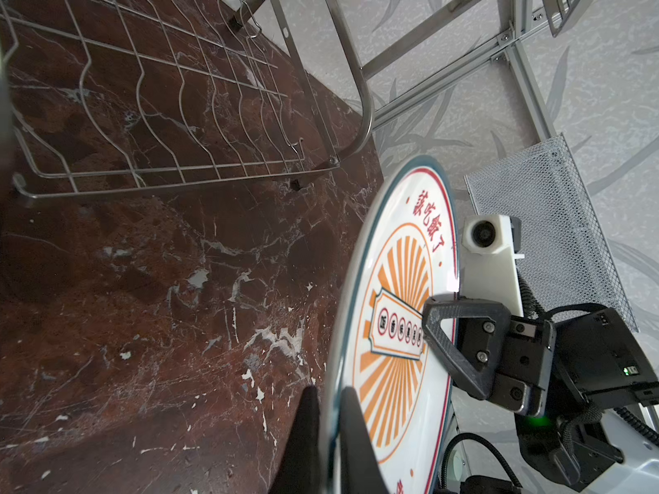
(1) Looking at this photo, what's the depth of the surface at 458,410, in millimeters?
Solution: 709 millimeters
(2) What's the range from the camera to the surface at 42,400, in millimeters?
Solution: 167 millimeters
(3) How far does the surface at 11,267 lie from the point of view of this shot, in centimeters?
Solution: 17.1 centimeters
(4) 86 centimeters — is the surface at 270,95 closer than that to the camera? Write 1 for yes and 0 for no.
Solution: 1
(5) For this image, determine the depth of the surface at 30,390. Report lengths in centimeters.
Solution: 16.5 centimeters
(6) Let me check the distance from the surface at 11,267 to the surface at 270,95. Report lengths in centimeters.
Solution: 36.5 centimeters
